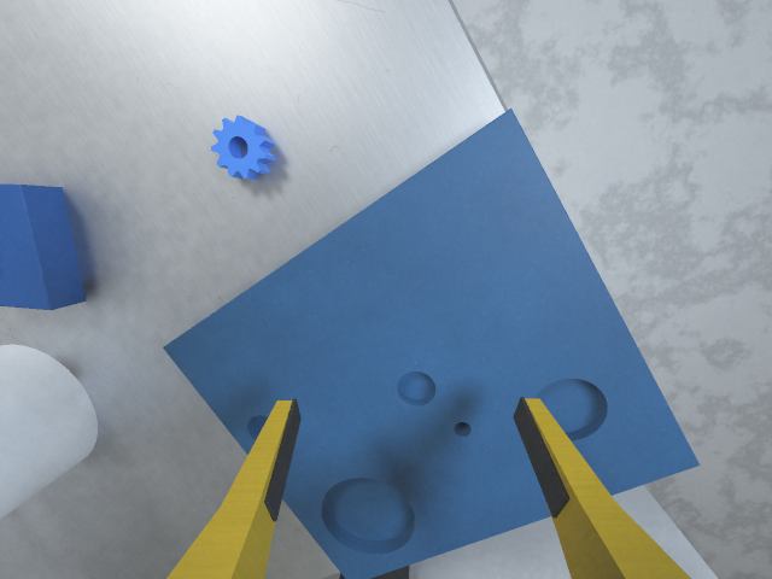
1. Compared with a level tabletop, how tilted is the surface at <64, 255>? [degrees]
90
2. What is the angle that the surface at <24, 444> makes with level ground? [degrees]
90
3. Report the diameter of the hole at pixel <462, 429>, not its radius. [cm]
0.8
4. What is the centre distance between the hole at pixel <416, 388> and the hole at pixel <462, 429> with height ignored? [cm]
3.0
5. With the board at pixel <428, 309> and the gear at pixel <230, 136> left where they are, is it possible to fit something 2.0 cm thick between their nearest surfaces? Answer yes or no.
Yes
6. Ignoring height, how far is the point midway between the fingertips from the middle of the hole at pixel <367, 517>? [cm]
9.3
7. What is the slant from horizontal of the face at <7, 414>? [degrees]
90
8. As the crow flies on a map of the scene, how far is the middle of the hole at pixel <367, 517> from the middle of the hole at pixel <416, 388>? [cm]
8.5
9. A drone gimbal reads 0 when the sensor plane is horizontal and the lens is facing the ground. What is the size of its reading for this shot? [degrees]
16
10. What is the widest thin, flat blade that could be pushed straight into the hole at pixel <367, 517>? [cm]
5.2
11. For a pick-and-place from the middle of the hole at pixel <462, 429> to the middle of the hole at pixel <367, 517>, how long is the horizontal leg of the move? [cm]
7.7
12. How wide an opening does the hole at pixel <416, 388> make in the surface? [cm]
1.8
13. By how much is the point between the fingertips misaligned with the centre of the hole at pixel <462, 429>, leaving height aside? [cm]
3.9
